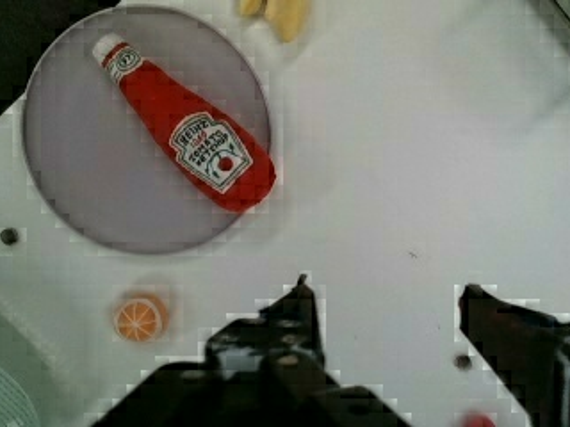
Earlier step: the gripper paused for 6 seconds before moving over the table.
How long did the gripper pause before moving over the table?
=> The gripper paused for 6 seconds.
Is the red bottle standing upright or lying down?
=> Lying down
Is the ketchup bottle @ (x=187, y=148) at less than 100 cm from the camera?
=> Yes
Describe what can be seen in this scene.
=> A red Heinz tomato ketchup bottle rests on a round grey plate on a white surface. An orange piece with a citrus pattern sits below the plate, and part of a yellow object shows at the top edge. Dark gripper fingers reach in from the bottom.
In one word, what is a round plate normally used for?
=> Serving
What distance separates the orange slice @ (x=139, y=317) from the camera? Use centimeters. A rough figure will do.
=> About 55 cm
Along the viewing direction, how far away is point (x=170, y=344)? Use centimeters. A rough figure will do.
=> About 57 cm
